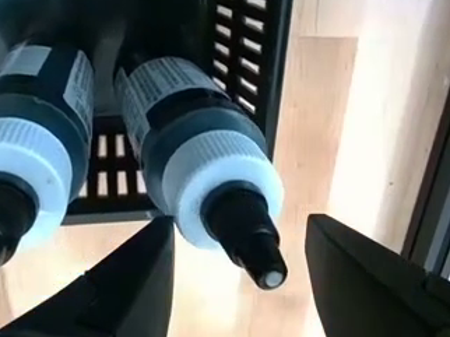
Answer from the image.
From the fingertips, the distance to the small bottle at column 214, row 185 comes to 1.7 cm.
